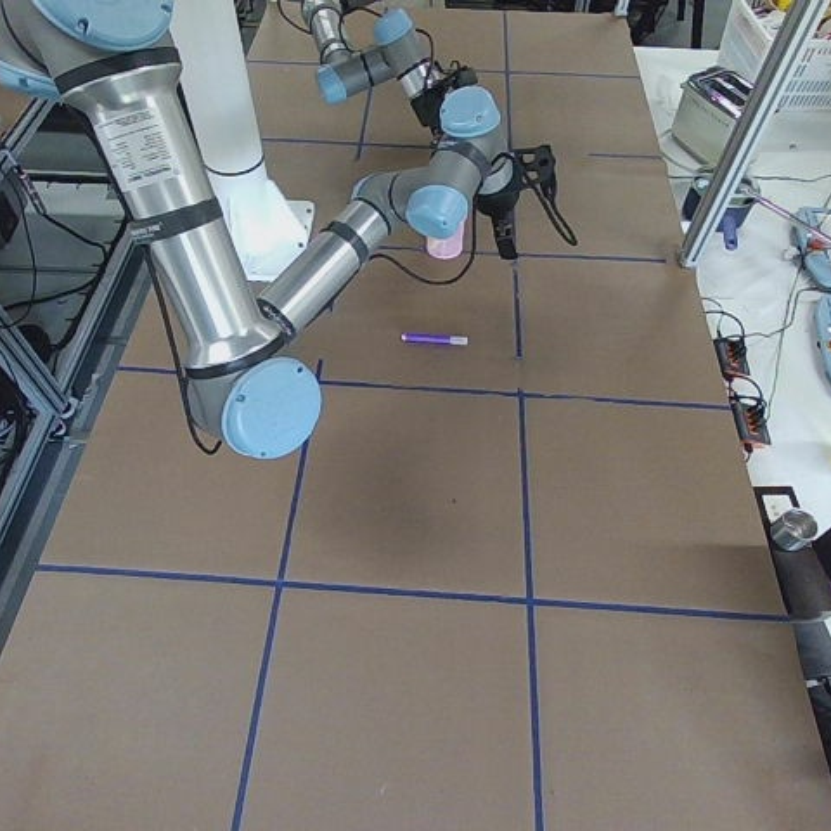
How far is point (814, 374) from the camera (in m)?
1.397
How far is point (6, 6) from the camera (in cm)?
58.9
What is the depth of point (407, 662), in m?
0.955
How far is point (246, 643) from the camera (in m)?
0.973
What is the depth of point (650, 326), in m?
1.344
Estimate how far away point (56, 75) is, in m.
0.572
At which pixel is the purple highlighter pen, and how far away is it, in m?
(419, 338), 1.314 m
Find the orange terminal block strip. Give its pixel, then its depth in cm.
(750, 416), 128.9 cm
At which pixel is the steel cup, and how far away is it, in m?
(792, 530), 1.084 m
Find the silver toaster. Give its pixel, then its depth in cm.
(708, 104), 173.9 cm
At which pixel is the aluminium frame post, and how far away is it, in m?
(805, 26), 1.014 m
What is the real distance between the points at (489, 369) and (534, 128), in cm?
87.1
